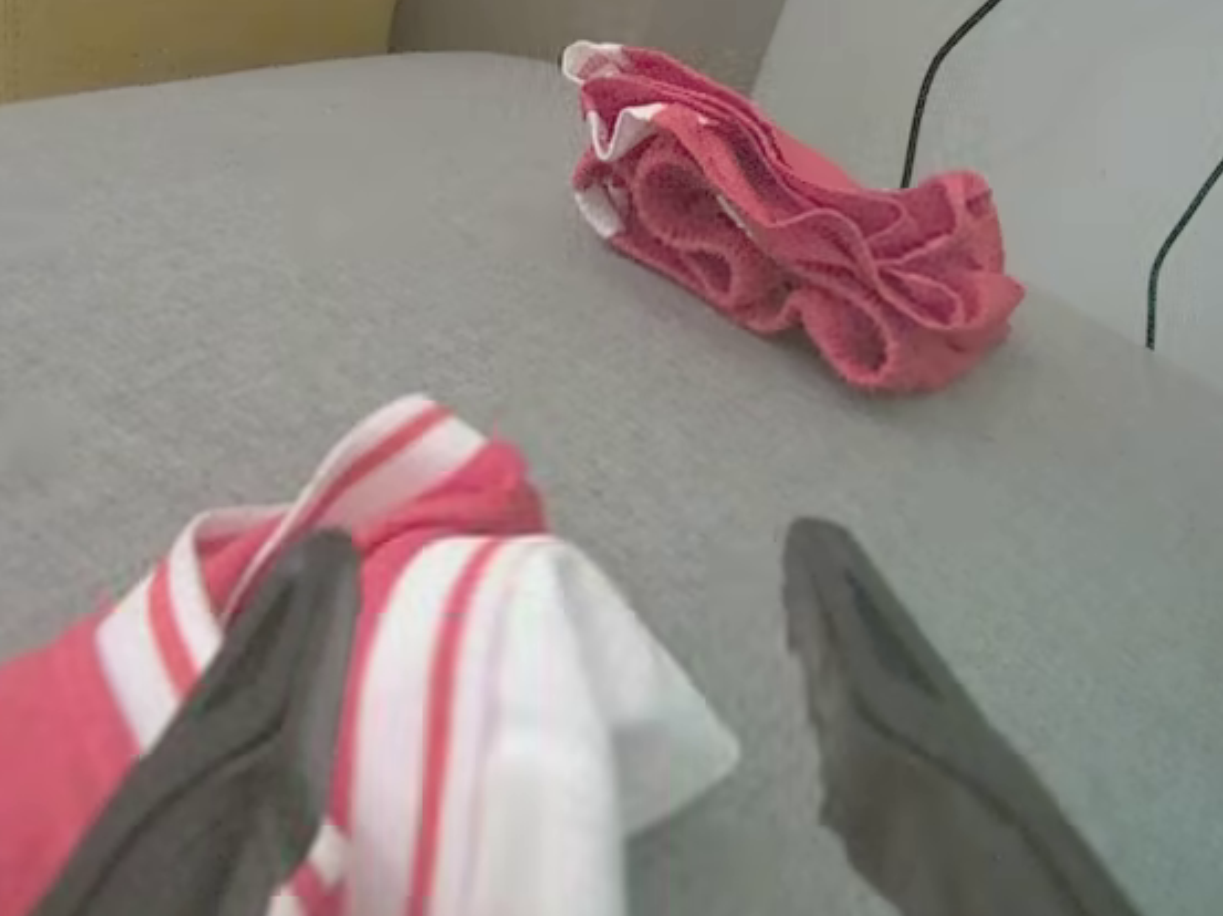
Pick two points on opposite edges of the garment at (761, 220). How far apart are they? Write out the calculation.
True span ≈ 15.2 cm
Endpoints: (584, 152), (1009, 315)
Span in pixels = √((1009 - 584)² + (315 - 152)²) = 455 px
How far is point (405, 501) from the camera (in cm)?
18.1
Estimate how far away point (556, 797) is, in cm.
13.0
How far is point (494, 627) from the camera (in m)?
0.145
